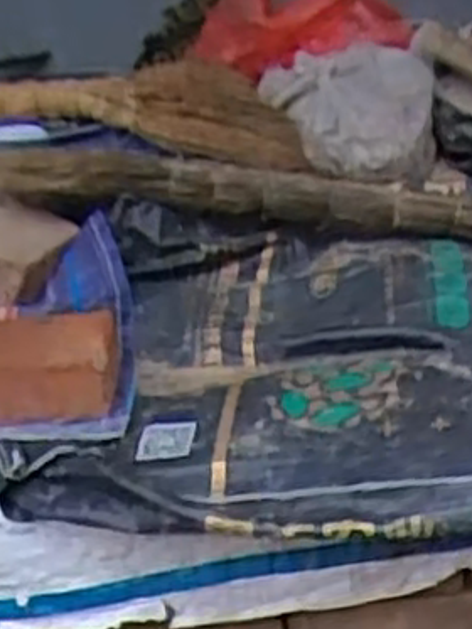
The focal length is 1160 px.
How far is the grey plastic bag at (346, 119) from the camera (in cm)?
129.2
